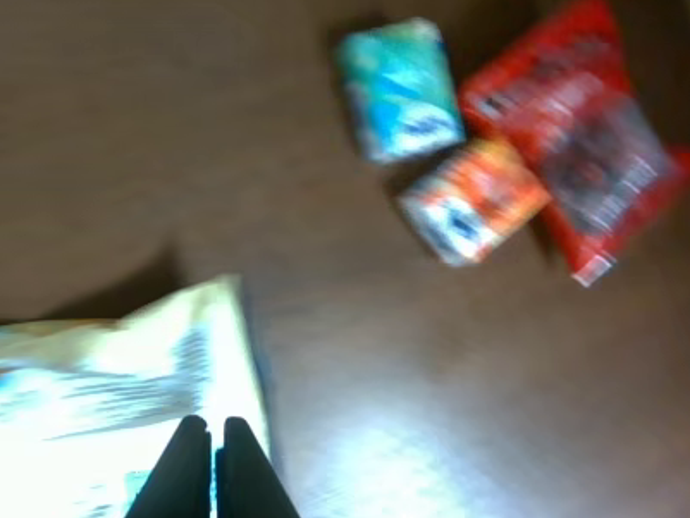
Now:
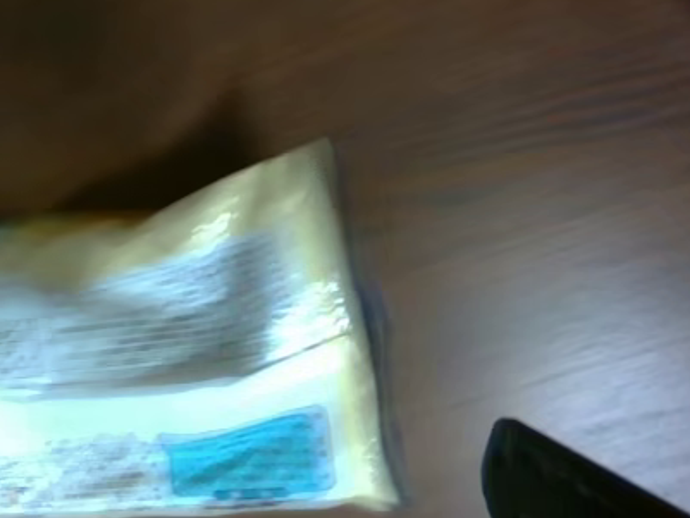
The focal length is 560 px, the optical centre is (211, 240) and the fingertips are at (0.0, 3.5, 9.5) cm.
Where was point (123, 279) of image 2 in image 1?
[110, 358]
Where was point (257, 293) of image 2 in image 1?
[197, 367]
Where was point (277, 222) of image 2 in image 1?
[209, 323]
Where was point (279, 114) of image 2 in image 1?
[198, 258]
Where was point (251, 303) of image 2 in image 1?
[194, 373]
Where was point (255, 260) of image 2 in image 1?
[195, 347]
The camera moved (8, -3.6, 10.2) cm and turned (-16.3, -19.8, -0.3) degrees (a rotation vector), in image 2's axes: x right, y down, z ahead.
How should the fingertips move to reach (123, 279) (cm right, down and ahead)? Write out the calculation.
In image 1: (110, 358)
Lens distortion: small
With the camera's turn undone = (110, 358) rotated by (16.3, 19.8, 0.3) degrees = (307, 195)
Disparity in x = 307 - 123 = 184 px
Pixels from centre = 307 - 211 = 96 px
Depth = (focal length * move right - pixels from centre * move ahead) / disparity = (560 * 8 - 96 * 10.2) / 184 = (4480 - 979.2) / 184 = 3500.8 / 184 = 19.0 cm
Right of the camera = (x - centre x) * depth / focal length = (123 - 211) * 19.0 / 560 = -3.0 cm
Down from the camera = (y - centre y) * depth / focal length = (279 - 240) * 19.0 / 560 = 1.3 cm
From the fingertips = (right, down, depth) - fingertips = (-3.0, 1.3, 19.0) - (0.0, 3.5, 9.5) = (-3.0, -2.2, 9.5) cm
Between the fingers? no
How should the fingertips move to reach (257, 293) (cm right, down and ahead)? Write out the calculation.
In image 1: (197, 367)
Lens distortion: small
With the camera's turn undone = (197, 367) rotated by (16.3, 19.8, 0.3) degrees = (396, 207)
Disparity in x = 396 - 257 = 139 px
Pixels from centre = 396 - 211 = 185 px
Depth = (focal length * move right - pixels from centre * move ahead) / disparity = (560 * 8 - 185 * 10.2) / 139 = (4480 - 1887) / 139 = 2593 / 139 = 18.7 cm
Right of the camera = (x - centre x) * depth / focal length = (257 - 211) * 18.7 / 560 = 1.5 cm
Down from the camera = (y - centre y) * depth / focal length = (293 - 240) * 18.7 / 560 = 1.8 cm
From the fingertips = (right, down, depth) - fingertips = (1.5, 1.8, 18.7) - (0.0, 3.5, 9.5) = (1.5, -1.7, 9.2) cm
Between the fingers? no
